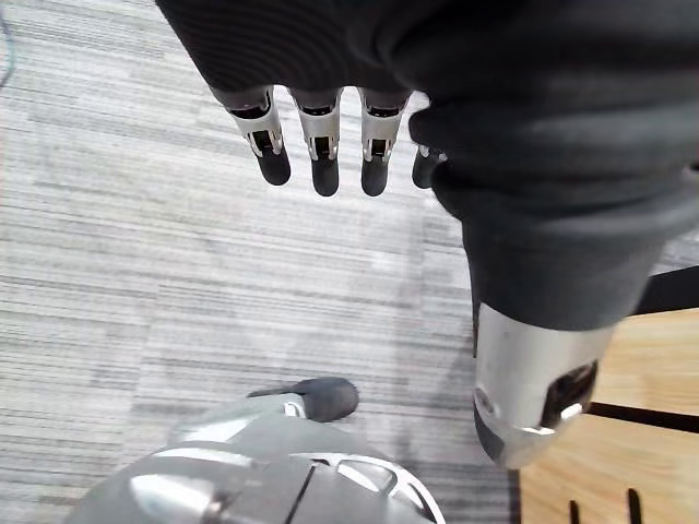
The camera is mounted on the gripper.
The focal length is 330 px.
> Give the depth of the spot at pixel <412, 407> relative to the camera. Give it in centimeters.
Roughly 60.7 centimeters.
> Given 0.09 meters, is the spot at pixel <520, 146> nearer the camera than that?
Yes.
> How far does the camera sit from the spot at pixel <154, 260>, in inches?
Roughly 23.5 inches.
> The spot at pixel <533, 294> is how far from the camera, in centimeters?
Roughly 6.9 centimeters.
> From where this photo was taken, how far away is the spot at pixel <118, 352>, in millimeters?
Roughly 552 millimeters.
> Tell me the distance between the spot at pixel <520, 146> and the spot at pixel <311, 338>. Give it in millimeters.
Roughly 577 millimeters.
